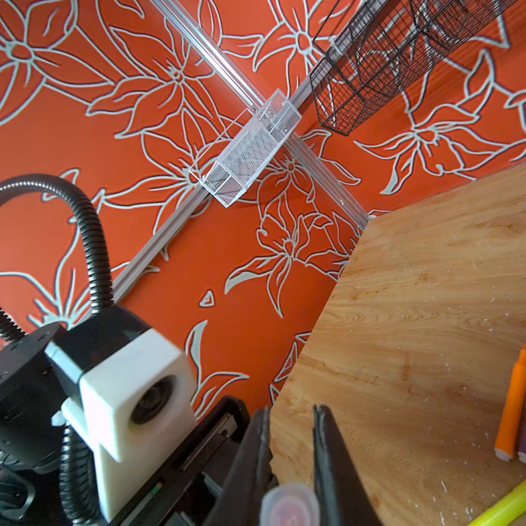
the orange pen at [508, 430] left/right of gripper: right
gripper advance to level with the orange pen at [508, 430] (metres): 0.138
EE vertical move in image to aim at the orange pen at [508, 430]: down
